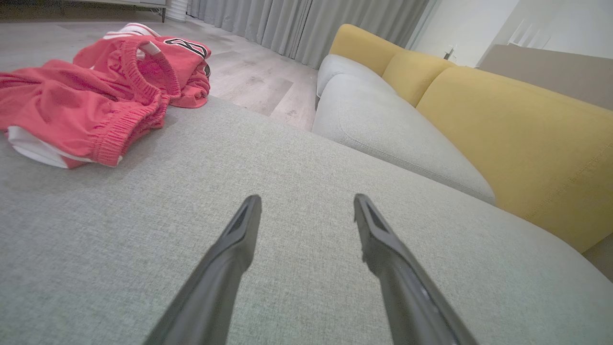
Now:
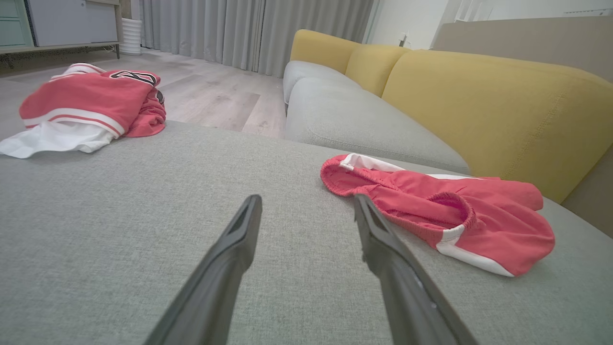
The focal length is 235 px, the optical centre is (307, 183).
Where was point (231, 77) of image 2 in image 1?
[267, 60]
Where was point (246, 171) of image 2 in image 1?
[282, 162]
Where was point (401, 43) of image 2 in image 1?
[446, 56]
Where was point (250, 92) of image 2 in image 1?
[283, 78]
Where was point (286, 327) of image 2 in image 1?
[308, 330]
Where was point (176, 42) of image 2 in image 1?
[221, 16]
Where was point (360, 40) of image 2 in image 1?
[404, 45]
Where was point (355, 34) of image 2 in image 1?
[399, 38]
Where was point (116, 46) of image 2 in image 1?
[162, 9]
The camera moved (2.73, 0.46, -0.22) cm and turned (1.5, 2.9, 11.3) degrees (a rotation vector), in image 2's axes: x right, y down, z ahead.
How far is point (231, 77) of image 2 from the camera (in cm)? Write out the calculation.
Same point in image 1: (267, 60)
Lens distortion: small
Corrected for the turn = (267, 60) rotated by (-1.5, -2.9, -11.3) degrees = (232, 78)
Disparity in x = 232 - 231 = 1 px, too small to triangulate
Estimated depth ≈ 267.6 cm
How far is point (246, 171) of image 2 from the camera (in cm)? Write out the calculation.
Same point in image 1: (282, 162)
Lens distortion: small
Corrected for the turn = (282, 162) rotated by (-1.5, -2.9, -11.3) degrees = (267, 175)
Disparity in x = 267 - 246 = 21 px
Pixels from centre = 267 - 307 = -40 px
Depth = (focal length * move right - pixels from centre * move ahead) / disparity = (235 * 2.73 - (-40) * (-0.22)) / 21 = (641.55 - 8.8) / 21 = 632.75 / 21 = 30.1 cm
